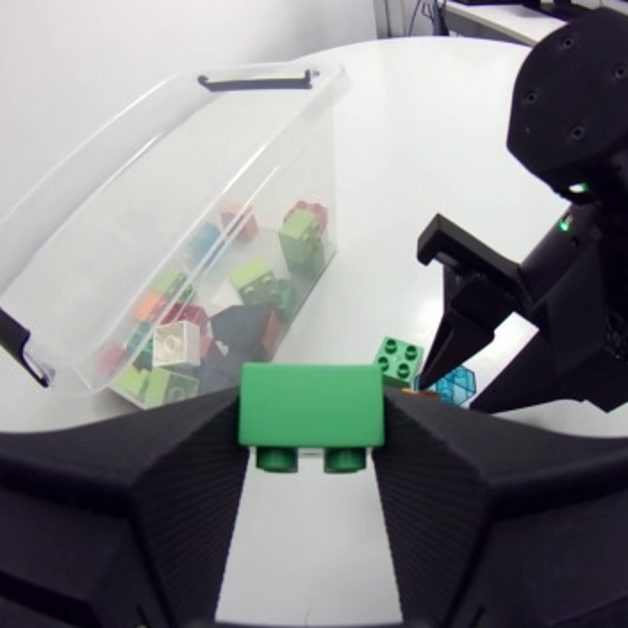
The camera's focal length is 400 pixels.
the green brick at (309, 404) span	31 millimeters
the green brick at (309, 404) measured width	18 millimeters
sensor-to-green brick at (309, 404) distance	86 millimeters
